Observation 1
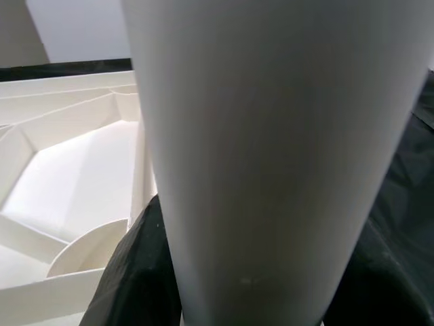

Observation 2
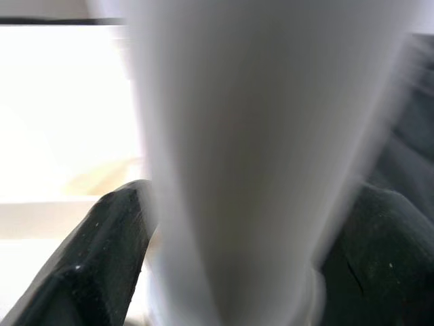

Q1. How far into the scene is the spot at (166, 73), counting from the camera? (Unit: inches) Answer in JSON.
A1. {"result_in": 3.2}

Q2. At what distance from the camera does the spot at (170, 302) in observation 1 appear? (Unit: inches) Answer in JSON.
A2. {"result_in": 2.4}

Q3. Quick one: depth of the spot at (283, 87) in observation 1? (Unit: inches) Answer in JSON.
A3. {"result_in": 1.6}

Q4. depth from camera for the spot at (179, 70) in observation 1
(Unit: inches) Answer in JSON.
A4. {"result_in": 1.7}

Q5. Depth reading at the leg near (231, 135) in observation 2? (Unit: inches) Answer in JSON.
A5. {"result_in": 2.2}

